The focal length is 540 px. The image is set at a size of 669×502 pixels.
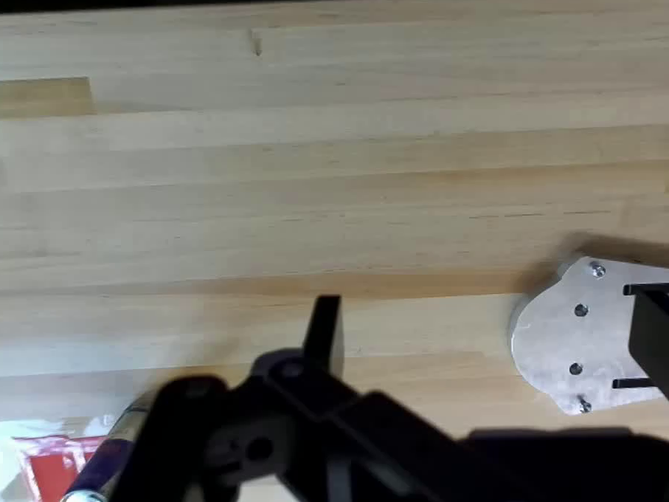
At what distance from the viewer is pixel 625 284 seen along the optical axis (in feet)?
1.724

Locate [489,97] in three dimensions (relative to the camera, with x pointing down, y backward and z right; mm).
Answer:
(-145, -495, 146)

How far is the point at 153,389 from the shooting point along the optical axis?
0.624 metres

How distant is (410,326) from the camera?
0.578 m

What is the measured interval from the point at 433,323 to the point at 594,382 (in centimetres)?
18.9

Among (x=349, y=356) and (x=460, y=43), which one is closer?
(x=460, y=43)

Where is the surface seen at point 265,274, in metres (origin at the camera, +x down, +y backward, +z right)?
(0.025, -0.570, -0.071)

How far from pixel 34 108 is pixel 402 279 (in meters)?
0.386

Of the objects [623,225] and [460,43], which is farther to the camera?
[623,225]

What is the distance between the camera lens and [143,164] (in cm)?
54.0

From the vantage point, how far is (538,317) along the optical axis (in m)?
0.545

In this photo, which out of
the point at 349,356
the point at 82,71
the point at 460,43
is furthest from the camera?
the point at 349,356

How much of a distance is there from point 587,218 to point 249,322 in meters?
0.369

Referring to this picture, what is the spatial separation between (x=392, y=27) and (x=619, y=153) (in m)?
0.250

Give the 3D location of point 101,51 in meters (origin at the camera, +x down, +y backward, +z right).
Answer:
(-0.180, -0.509, -0.209)

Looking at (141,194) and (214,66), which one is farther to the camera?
(141,194)

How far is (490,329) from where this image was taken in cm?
57.3

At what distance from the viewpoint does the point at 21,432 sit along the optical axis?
652 millimetres

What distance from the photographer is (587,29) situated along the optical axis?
0.470m

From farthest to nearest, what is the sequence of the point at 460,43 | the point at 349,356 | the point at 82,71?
the point at 349,356
the point at 82,71
the point at 460,43

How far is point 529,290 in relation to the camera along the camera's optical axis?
1.821 feet

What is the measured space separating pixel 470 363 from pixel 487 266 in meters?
0.116

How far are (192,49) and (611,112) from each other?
395mm
